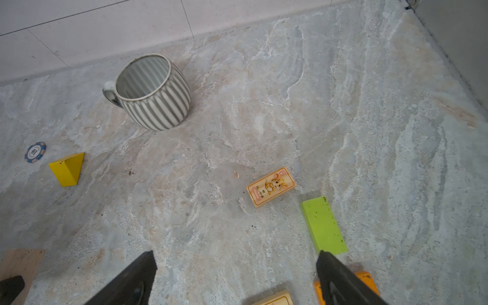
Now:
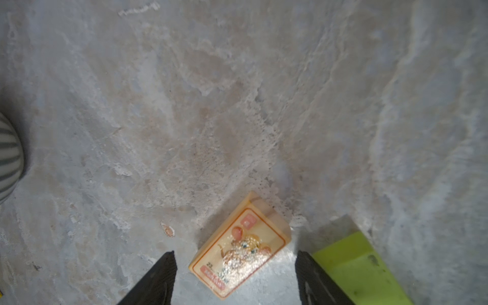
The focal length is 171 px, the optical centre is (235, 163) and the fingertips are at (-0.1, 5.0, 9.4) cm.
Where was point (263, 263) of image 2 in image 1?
[282, 191]
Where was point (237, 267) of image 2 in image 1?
[269, 191]
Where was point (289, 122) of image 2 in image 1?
[304, 151]
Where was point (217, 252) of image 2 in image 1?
[263, 182]
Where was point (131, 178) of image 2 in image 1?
[230, 148]
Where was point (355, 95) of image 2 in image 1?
[327, 151]
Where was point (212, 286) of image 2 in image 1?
[254, 198]
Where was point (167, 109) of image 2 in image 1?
[261, 131]
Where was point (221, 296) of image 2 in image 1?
[256, 204]
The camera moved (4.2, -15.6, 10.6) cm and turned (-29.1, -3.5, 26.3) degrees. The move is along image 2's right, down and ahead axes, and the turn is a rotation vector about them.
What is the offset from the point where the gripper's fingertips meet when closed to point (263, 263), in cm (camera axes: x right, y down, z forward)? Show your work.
In image 1: (282, 191)
Lens distortion: small
Corrected for the turn = (282, 191) rotated by (29.1, 3.5, -26.3) degrees = (285, 74)
Disparity in y = 74 − 263 = -189 px
Pixels from centre = 74 − 163 = -89 px
Depth = (focal length × move down − pixels from centre × move ahead) ÷ disparity = (171 × (-15.6) − (-89) × 10.6) ÷ (-189) = (-2667.6 − (-943.4)) ÷ (-189) = -1724.2 ÷ (-189) = 9.1 cm
Right of the camera ≈ 1.5 cm
Down from the camera ≈ 5.0 cm
Offset = (right, down, depth) − fingertips = (1.5, 5.0, 9.1) − (-0.1, 5.0, 9.4) = (1.6, 0.0, -0.3) cm
Would closing now pinch that exact spot? yes
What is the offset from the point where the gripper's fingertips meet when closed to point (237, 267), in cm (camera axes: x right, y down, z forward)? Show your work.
In image 1: (269, 191)
Lens distortion: small
Corrected for the turn = (269, 191) rotated by (29.1, 3.5, -26.3) degrees = (271, 81)
Disparity in y = 81 − 267 = -186 px
Pixels from centre = 81 − 163 = -82 px
Depth = (focal length × move down − pixels from centre × move ahead) ÷ disparity = (171 × (-15.6) − (-82) × 10.6) ÷ (-186) = (-2667.6 − (-869.2)) ÷ (-186) = -1798.4 ÷ (-186) = 9.7 cm
Right of the camera ≈ 0.1 cm
Down from the camera ≈ 5.5 cm
Offset = (right, down, depth) − fingertips = (0.1, 5.5, 9.7) − (-0.1, 5.0, 9.4) = (0.2, 0.5, 0.3) cm
Would closing now pinch that exact spot? yes
